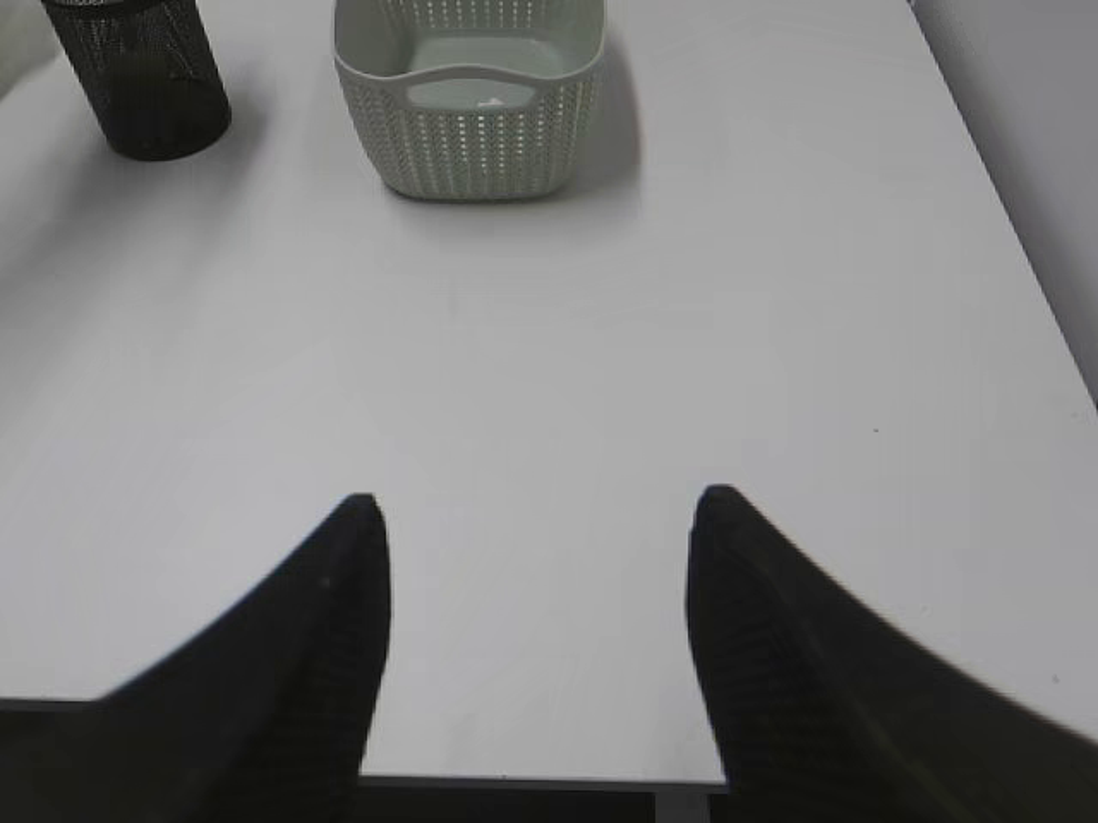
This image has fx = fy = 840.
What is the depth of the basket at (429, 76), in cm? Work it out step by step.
True size ≈ 13.0 cm
Opposite edges: (347, 100), (596, 100)
Size in pixels = 596 - 347 = 249 px
Depth = focal length · true size / size in pixels = 840 · 13.0 / 249 = 43.9 cm
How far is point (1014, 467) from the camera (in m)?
0.38
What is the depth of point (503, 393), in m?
0.41
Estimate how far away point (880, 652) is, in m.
0.08
